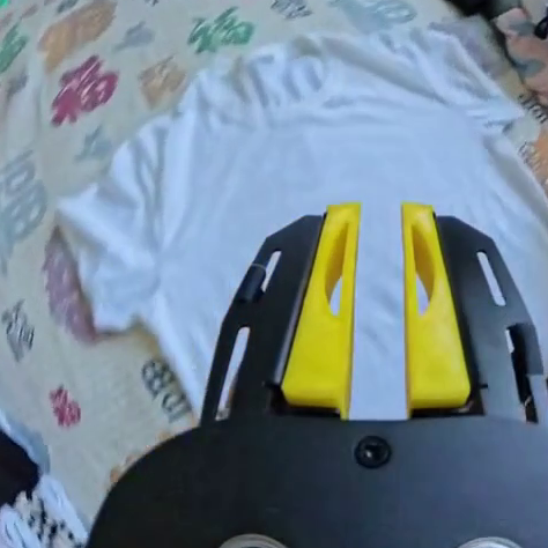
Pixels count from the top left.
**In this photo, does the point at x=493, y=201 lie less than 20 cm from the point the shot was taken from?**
No

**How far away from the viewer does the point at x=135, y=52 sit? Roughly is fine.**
61 cm

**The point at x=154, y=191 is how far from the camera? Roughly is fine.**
54 cm

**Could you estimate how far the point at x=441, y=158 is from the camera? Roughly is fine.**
50 cm

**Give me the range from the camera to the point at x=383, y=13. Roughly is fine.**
57 cm

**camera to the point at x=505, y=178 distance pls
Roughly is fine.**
49 cm

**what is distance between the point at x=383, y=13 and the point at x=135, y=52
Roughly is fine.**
59 cm

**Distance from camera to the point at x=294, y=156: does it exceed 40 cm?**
Yes

